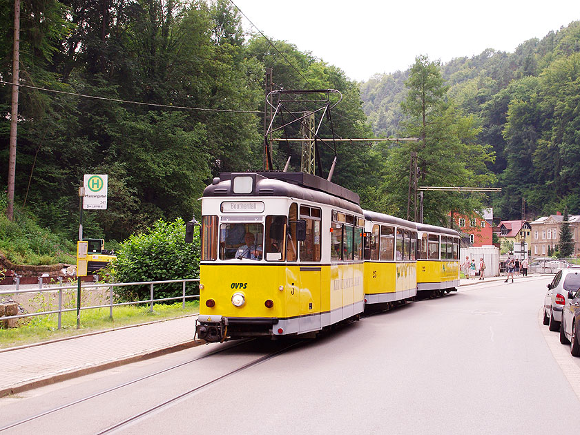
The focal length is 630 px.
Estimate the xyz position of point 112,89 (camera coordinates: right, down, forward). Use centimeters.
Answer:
(-1143, -823, 4065)

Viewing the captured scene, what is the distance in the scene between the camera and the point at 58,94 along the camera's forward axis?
119ft

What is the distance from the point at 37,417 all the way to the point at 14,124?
2732 centimetres

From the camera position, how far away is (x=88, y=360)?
10134mm

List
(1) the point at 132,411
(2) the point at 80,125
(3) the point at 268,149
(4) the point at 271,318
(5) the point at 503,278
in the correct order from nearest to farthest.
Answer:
(1) the point at 132,411
(4) the point at 271,318
(3) the point at 268,149
(2) the point at 80,125
(5) the point at 503,278

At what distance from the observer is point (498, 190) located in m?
38.5

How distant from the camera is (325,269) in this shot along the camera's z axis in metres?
13.3

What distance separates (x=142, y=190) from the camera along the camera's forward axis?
41.8 metres

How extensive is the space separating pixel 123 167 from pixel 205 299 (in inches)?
1197

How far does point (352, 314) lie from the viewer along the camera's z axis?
1586cm

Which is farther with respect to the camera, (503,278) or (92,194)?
(503,278)

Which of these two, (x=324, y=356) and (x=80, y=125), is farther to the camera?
(x=80, y=125)

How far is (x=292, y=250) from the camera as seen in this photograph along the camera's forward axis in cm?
1180

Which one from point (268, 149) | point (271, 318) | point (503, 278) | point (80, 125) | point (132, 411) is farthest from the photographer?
point (503, 278)

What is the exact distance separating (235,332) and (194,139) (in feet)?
105

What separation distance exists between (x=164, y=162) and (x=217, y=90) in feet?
30.8

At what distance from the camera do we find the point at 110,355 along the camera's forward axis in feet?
34.9

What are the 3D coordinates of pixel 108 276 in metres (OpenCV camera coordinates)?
(-6.25, 2.04, 21.83)

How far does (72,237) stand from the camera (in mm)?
35842

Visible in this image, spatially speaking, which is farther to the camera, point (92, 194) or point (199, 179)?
point (199, 179)

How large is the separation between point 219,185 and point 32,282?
57.2 ft

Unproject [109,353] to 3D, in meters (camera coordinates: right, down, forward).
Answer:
(-3.12, 2.34, 10.91)

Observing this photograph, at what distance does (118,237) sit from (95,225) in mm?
3043
